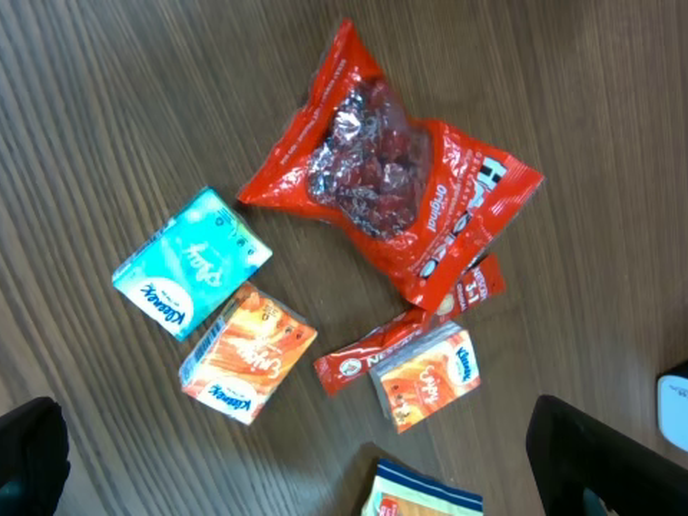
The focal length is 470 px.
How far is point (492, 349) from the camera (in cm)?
37.2
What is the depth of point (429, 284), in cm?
31.3
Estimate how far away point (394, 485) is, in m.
0.359
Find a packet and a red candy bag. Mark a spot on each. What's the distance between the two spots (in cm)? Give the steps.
Packet: pixel (250, 349), depth ≈ 27.6 cm
Red candy bag: pixel (371, 171), depth ≈ 26.3 cm
Difference across the image ≈ 12.4 cm
Depth difference = 27.6 − 26.3 = 1.3 cm
Total distance = √(difference across the image² + depth difference²) = √(12.4² + 1.3²) = 12.5 cm
